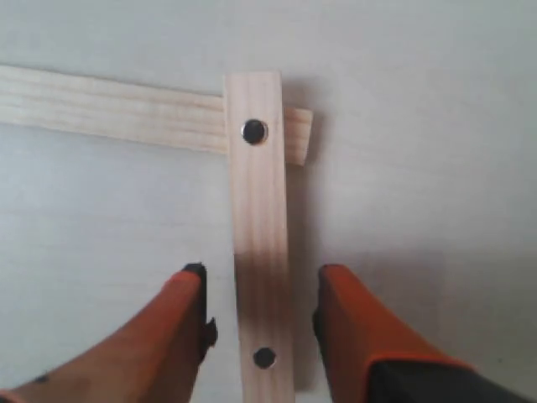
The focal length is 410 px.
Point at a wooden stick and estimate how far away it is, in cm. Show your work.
Pixel: (252, 96)
Edges: (234, 239), (287, 237)
Span in the image = sqrt((287 - 234)**2 + (239 - 237)**2) = 53 px
True span ~ 1.6 cm
Depth = focal length * true span / span in the image = 410 * 1.6 / 53 = 12.4 cm
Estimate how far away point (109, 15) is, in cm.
13.4
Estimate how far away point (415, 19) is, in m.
0.136
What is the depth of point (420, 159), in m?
0.140
